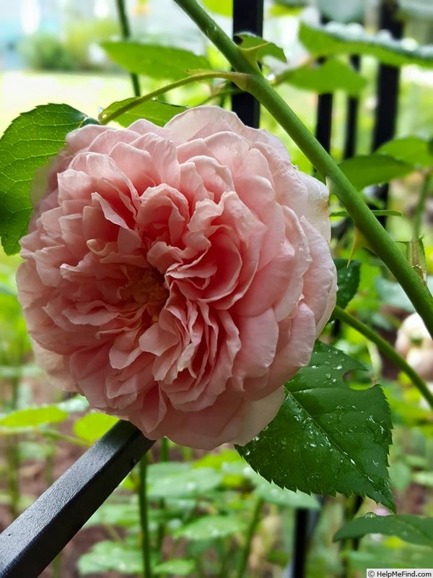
The green leaflet @ [326, 434] is at a depth of 9.2 in.
The vector from the rose center @ [147, 290] to the green leaflet @ [326, 434] has a length of 2.5 in.
A gripper closing on the rose center @ [147, 290] needs an opening of about 0.5 in.
Width-wise, the green leaflet @ [326, 434] comes in at 1.6 in.
